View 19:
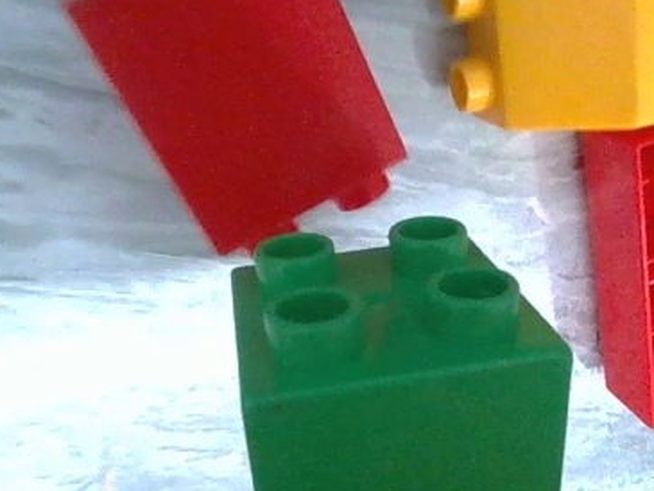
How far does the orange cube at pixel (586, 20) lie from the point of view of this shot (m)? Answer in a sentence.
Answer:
It's roughly 0.107 m from the lens.
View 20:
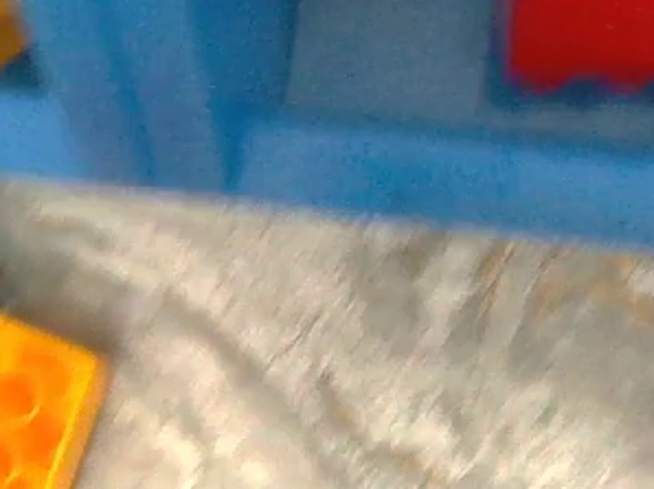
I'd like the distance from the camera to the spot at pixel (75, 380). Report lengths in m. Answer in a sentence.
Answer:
The spot at pixel (75, 380) sits about 0.187 m away.
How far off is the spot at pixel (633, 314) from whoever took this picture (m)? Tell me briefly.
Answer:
Roughly 0.198 m from the viewpoint.
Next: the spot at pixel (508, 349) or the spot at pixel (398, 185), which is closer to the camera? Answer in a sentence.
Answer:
The spot at pixel (398, 185) is nearer the lens.
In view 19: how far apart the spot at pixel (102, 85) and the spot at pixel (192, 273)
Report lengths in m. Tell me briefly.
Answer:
Approximately 0.037 m.
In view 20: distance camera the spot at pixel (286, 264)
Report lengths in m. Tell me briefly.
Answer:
0.202 m from the camera.
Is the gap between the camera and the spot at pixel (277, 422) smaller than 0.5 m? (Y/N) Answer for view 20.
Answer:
Y.
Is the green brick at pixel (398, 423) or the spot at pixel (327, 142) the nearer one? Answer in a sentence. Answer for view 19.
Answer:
The green brick at pixel (398, 423) is in front.
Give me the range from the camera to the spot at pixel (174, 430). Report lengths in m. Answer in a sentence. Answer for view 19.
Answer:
It's about 0.146 m away.
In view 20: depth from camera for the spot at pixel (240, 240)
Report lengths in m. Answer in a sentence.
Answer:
The camera is 0.202 m from the spot at pixel (240, 240).
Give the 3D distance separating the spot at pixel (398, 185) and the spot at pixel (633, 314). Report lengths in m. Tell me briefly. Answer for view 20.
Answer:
Just about 0.082 m.
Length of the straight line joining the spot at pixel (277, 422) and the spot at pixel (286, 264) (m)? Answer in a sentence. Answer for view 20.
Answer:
That's roughly 0.038 m.
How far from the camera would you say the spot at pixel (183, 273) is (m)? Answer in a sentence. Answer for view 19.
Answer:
Its depth is about 0.136 m.
